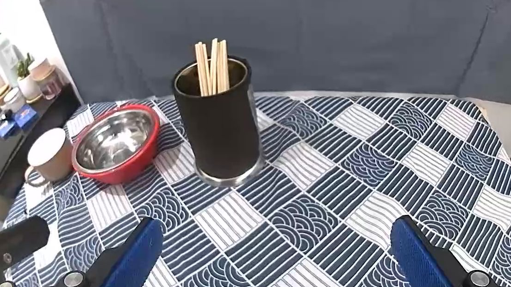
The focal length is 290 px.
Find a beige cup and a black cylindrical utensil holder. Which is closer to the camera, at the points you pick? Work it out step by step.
Beige cup: pixel (48, 156), depth ≈ 40.9 cm
Black cylindrical utensil holder: pixel (221, 127), depth ≈ 36.0 cm
Comparison: 36.0 < 40.9
Answer: black cylindrical utensil holder
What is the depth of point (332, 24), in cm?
46.7
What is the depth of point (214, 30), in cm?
49.2
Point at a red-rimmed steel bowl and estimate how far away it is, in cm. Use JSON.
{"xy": [117, 146], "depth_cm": 48.2}
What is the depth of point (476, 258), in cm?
29.5
